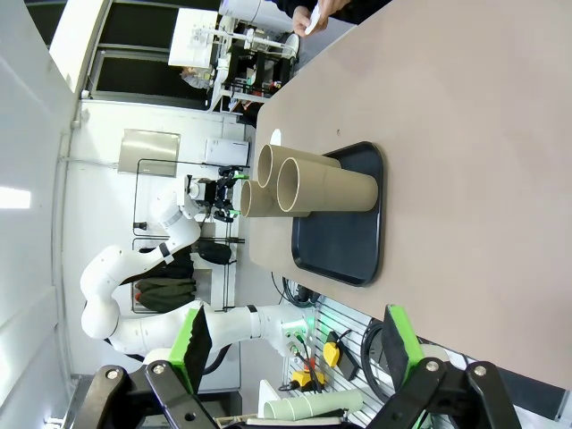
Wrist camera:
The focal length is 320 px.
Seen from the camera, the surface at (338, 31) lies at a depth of 2268 mm.
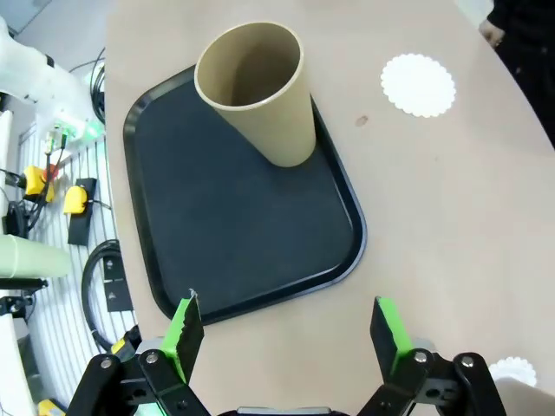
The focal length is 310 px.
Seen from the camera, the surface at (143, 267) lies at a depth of 378 mm.
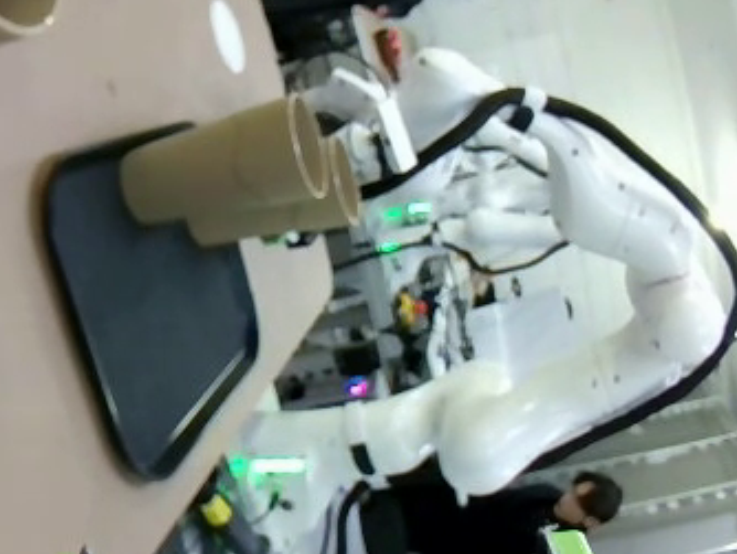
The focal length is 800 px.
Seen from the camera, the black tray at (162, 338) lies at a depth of 668 mm.
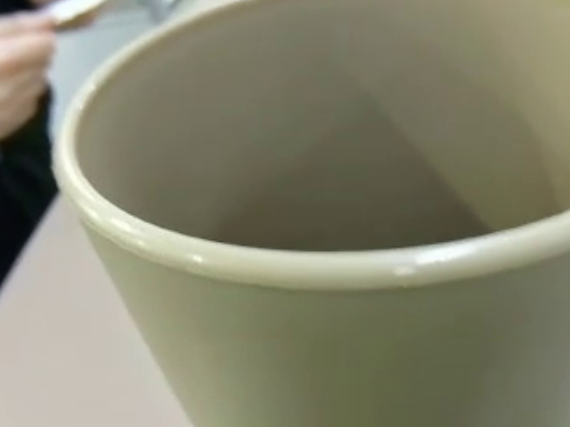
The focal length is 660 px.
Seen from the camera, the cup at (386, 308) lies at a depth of 55 mm.
